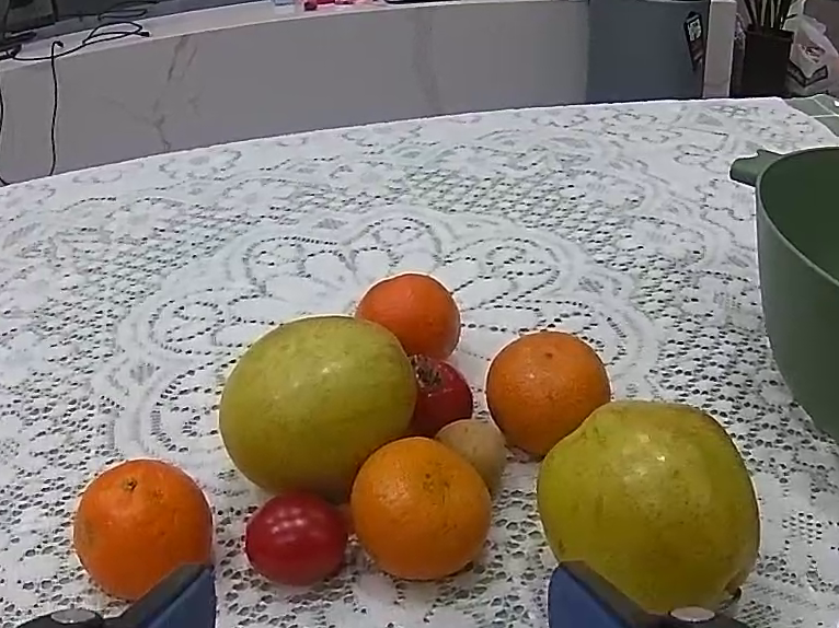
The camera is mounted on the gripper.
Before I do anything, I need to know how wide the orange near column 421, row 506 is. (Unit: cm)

4.3 centimetres

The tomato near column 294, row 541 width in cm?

3.2 centimetres

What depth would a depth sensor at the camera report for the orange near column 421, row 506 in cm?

24.7 centimetres

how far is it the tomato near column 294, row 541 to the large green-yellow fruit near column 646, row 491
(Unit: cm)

10.9 centimetres

